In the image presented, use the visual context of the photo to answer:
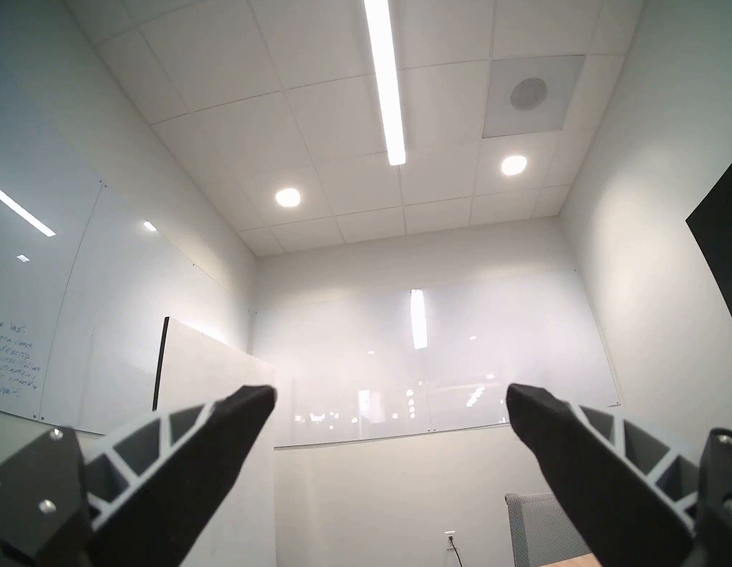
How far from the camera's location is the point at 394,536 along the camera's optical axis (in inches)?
89.44

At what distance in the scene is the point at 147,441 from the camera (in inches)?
2.81

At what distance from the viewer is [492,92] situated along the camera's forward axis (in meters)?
2.086

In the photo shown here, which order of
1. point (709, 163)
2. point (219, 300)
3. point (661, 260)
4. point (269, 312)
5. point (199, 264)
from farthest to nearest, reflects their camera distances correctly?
point (269, 312) → point (219, 300) → point (199, 264) → point (661, 260) → point (709, 163)

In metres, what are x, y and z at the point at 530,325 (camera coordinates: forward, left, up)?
(2.792, -1.382, -0.343)

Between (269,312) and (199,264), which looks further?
(269,312)

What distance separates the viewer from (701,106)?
1272mm

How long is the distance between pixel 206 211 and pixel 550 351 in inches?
117.61

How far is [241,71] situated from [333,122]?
62.9cm

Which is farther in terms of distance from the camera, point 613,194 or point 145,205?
point 613,194

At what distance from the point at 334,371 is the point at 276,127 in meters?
1.908

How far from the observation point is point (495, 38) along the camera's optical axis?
1769 millimetres

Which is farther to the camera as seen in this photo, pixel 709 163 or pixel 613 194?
pixel 613 194

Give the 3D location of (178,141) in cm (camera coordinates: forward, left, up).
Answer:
(229.1, 127.4, 96.3)

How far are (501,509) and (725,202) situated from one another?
2315mm

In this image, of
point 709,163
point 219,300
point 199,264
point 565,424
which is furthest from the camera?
point 219,300

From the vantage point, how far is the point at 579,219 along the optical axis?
279.4 centimetres

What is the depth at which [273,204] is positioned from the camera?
2.923m

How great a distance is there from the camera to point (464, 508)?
89.45 inches

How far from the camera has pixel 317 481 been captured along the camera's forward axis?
2548 millimetres

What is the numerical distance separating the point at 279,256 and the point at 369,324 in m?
1.210

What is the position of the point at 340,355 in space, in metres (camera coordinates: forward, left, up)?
(2.976, 0.226, -0.616)

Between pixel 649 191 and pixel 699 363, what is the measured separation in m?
1.049
